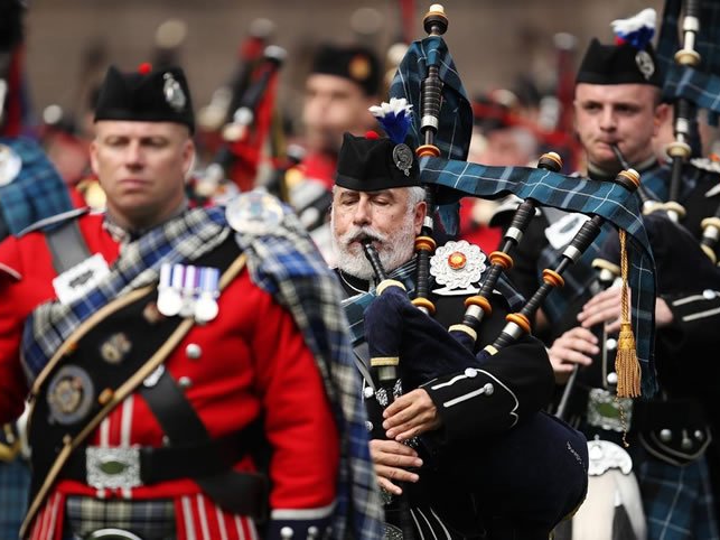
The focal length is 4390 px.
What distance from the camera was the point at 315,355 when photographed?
420 inches

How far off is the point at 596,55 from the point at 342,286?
289cm

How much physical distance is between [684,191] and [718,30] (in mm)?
809

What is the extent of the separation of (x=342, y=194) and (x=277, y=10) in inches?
1511

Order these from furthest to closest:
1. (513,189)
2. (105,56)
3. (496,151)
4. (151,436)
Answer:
(105,56)
(496,151)
(513,189)
(151,436)

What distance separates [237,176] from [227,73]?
27.1 meters

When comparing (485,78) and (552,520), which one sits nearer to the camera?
(552,520)

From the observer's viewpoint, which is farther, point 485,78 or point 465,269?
point 485,78

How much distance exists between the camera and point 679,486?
1433cm

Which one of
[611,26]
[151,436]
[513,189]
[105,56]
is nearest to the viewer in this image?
[151,436]

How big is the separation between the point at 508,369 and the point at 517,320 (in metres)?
0.33

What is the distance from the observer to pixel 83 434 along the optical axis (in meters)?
10.7

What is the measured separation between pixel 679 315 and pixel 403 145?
1.82m

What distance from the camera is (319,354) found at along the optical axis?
1066 centimetres

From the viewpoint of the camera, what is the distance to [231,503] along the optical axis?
10.6m

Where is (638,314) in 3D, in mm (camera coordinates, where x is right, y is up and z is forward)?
(790, -125, 12437)

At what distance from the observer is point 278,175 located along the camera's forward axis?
20.8m

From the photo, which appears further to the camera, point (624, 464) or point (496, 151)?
point (496, 151)

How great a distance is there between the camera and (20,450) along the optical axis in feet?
51.6

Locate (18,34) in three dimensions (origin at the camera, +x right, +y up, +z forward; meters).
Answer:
(-1.35, 0.93, 17.38)

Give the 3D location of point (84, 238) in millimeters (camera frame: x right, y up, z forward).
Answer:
(-713, 83, 11360)

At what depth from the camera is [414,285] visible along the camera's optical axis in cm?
1238

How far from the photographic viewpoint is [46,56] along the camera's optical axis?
49.8 metres
